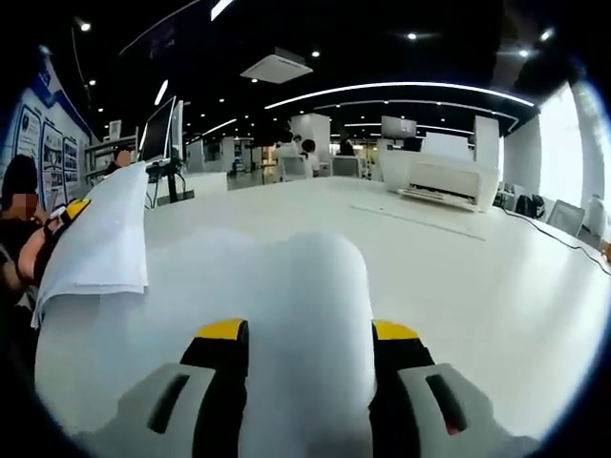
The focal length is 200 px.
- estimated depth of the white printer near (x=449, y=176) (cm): 50.1
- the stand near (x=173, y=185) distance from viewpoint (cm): 70.9
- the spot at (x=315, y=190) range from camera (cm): 63.5
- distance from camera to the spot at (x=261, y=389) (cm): 7.4
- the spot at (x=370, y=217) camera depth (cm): 35.9
